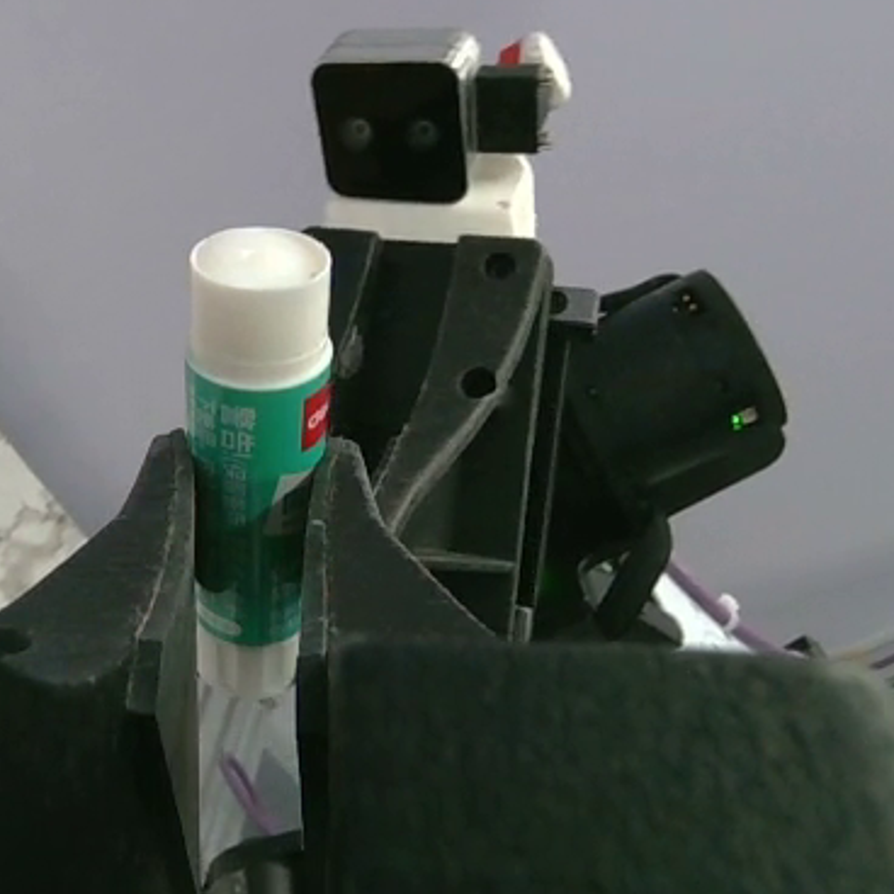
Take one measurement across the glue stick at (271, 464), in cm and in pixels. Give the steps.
Real span ≈ 1.6 cm
Opposite edges: (195, 464), (317, 464)
Span in pixels = 317 - 195 = 122 px
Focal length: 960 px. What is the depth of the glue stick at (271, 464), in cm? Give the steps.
Distance from the camera = focal length · real span / span in pixels = 960 · 1.6 / 122 = 12.6 cm
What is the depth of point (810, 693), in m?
0.032
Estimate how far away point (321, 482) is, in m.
0.123
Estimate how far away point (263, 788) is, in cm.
79.1
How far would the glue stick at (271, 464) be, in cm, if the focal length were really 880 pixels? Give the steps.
Distance from the camera = focal length · real span / span in pixels = 880 · 1.6 / 122 = 11.5 cm
